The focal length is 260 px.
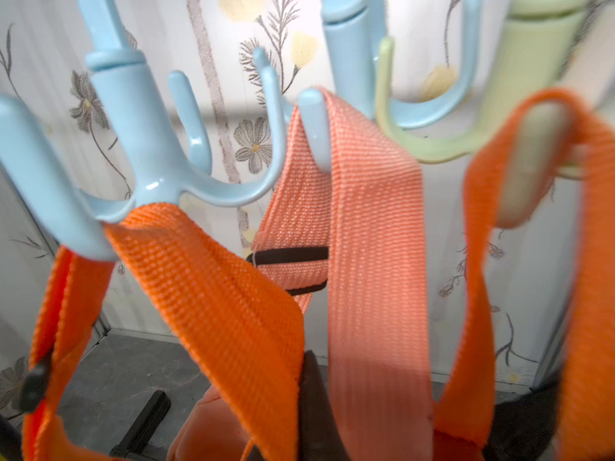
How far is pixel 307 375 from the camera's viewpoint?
0.269 ft

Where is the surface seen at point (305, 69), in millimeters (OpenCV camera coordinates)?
(-3, -254, 432)

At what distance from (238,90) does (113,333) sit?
0.810 metres

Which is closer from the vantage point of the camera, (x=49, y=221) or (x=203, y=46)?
(x=49, y=221)

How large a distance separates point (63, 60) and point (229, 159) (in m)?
0.372

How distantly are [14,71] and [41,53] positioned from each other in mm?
90

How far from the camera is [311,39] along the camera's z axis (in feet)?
1.351

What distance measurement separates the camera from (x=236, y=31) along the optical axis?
0.422m

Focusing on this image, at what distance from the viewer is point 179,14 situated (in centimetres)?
42.2

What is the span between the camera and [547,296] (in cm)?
53.6

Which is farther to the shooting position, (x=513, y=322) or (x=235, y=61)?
(x=513, y=322)

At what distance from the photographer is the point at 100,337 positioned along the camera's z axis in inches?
31.20

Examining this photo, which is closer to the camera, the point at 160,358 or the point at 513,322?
the point at 513,322

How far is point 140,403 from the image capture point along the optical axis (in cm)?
61.6

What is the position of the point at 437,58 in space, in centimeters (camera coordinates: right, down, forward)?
(19.6, -24.3, 39.6)

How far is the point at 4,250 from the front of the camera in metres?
0.602

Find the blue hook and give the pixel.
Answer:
(144,160)

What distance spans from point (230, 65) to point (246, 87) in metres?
0.043
